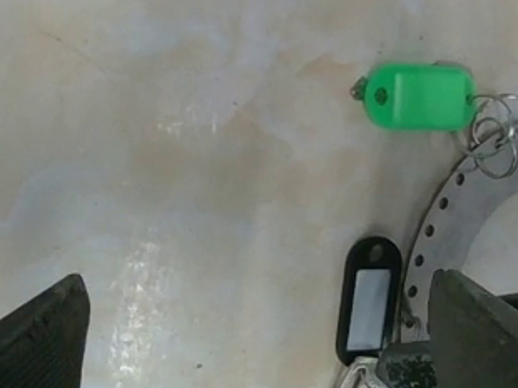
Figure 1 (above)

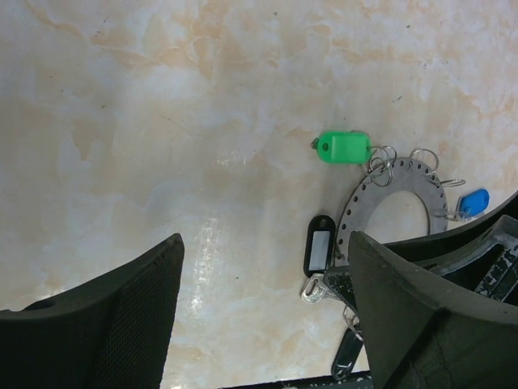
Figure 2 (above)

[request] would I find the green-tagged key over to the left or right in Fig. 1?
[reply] Right.
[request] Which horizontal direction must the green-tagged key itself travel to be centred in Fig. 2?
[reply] Left.
